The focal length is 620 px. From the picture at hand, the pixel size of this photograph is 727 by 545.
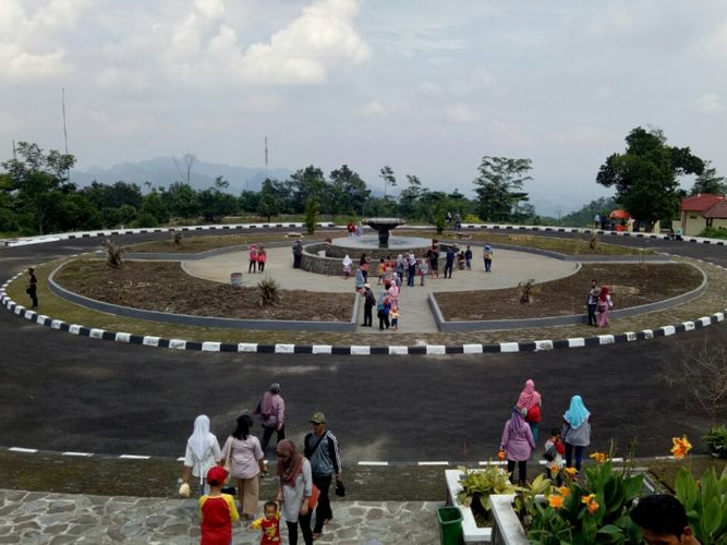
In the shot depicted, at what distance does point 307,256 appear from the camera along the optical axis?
2902 cm

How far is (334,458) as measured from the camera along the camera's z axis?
7.92 m

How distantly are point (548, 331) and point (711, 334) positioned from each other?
4976 mm

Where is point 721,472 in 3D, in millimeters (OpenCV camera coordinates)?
(5406, 3024, 9218)

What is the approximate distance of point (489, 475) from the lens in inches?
292

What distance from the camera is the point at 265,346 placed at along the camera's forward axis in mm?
16154

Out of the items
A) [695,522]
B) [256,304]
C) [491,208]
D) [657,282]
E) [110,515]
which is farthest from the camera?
[491,208]

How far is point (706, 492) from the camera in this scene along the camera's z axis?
5.58m

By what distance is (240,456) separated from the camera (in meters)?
7.94

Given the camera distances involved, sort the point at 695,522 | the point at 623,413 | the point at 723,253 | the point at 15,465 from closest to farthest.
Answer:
the point at 695,522, the point at 15,465, the point at 623,413, the point at 723,253

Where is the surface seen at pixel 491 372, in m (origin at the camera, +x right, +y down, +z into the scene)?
(3.00, 2.34, 14.44)

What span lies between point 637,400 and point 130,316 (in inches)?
585

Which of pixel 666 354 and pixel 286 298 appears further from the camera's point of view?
pixel 286 298

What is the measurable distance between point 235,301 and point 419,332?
676 centimetres

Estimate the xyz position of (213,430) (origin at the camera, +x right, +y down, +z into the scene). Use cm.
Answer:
(-274, 287, 1131)

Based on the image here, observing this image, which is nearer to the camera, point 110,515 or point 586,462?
point 110,515

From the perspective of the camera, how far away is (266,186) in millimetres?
78981

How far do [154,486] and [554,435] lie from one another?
5.81 metres

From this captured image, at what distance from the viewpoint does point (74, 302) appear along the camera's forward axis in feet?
72.1

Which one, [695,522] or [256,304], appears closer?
[695,522]

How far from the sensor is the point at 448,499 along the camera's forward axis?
797 cm

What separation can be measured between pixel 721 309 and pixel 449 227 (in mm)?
32625

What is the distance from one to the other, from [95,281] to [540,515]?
23.0 meters
